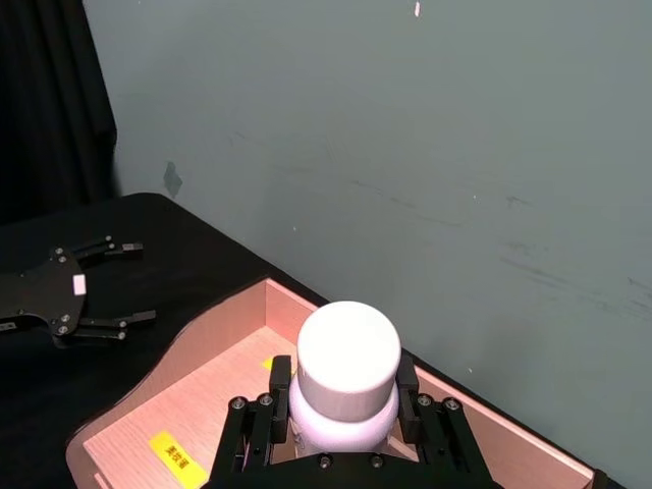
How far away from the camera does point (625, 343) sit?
33.6cm

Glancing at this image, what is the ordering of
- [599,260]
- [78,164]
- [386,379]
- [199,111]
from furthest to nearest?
1. [78,164]
2. [199,111]
3. [599,260]
4. [386,379]

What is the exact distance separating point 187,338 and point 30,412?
0.666 feet

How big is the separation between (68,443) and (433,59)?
0.418 metres

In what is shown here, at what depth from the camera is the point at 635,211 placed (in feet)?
0.987

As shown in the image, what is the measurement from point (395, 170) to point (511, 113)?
0.129 metres

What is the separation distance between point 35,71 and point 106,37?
0.153m

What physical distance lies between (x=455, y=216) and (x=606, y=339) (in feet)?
0.551

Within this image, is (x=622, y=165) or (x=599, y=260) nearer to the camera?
(x=622, y=165)

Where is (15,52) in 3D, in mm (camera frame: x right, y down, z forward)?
(-588, -368, 760)

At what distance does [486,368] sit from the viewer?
1.431 feet

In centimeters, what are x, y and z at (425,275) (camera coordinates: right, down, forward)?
(11.4, 3.5, 45.0)

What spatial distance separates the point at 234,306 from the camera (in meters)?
0.343

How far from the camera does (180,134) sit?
705mm

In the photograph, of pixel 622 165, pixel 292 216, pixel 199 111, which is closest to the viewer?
pixel 622 165

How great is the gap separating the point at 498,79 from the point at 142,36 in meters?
0.618

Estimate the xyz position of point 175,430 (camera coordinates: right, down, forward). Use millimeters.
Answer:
(-106, 134, 286)

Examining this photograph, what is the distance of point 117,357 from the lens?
0.445 metres

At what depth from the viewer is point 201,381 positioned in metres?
0.325

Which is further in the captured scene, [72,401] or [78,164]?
[78,164]

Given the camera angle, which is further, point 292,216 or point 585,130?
point 292,216

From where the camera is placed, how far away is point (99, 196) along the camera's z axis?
918 millimetres

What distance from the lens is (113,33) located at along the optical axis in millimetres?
745
